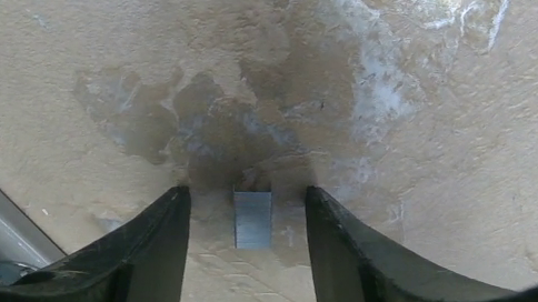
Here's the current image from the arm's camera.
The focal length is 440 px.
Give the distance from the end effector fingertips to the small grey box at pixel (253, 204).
It measures 0.004m.
